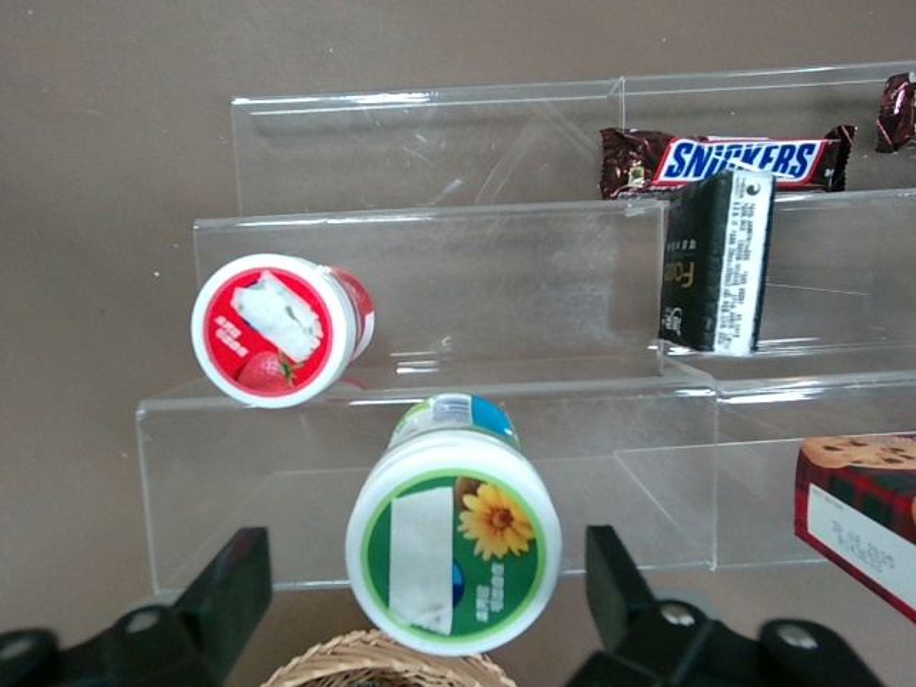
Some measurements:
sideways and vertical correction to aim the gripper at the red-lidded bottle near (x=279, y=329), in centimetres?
5.5 left / 5.3 up
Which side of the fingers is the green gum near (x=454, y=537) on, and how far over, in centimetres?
0.7 right
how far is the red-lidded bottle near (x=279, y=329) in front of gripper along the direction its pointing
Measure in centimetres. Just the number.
4.3
